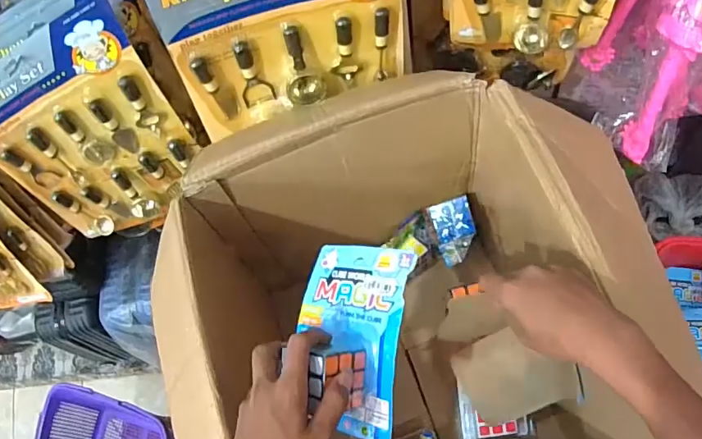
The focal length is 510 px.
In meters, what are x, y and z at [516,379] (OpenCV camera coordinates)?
(0.200, 0.192, 0.567)

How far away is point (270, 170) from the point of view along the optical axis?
55.2cm

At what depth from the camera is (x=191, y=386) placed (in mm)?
443

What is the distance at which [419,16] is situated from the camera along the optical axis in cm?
79.9

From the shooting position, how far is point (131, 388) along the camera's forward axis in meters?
1.49

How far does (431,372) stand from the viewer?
674 mm

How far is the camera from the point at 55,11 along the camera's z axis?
528mm

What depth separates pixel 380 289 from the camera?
0.42 m

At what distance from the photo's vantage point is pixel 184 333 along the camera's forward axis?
45.6 centimetres

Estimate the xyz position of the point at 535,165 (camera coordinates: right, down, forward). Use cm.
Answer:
(17.6, -5.7, 46.9)

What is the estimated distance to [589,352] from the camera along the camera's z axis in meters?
0.32

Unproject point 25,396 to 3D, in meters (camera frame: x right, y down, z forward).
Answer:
(-1.387, 0.636, 1.686)
